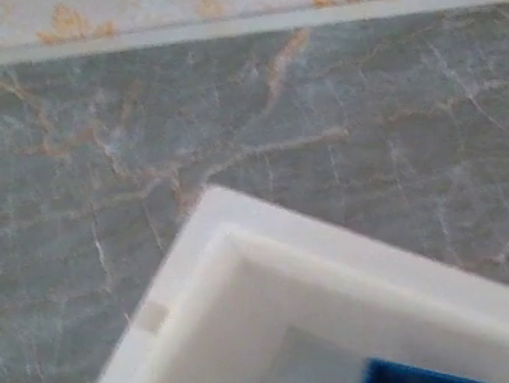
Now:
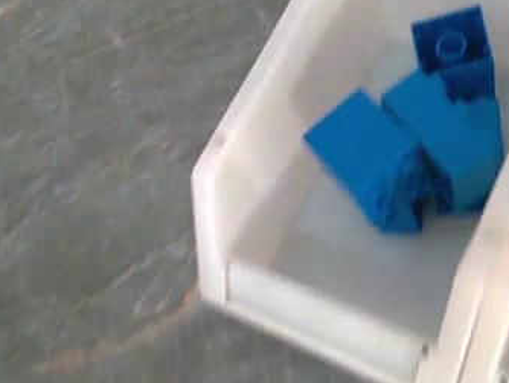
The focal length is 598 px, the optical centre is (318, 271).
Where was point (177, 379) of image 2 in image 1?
out of view
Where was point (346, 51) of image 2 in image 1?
out of view
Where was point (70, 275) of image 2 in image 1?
out of view
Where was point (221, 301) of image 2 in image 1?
out of view
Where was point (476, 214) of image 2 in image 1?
out of view
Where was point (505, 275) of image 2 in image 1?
out of view
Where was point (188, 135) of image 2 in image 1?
out of view
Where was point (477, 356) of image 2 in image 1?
out of view
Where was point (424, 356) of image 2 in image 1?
out of view
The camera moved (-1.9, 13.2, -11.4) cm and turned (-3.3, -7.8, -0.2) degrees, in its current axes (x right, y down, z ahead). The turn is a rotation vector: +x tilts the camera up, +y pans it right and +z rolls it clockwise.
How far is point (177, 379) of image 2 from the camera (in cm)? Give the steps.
Match in image 1: out of view, so can't triangulate
Depth by eye ≈ 29.5 cm
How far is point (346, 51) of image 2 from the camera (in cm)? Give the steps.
Match in image 1: out of view, so can't triangulate
Depth by eye ≈ 28.4 cm
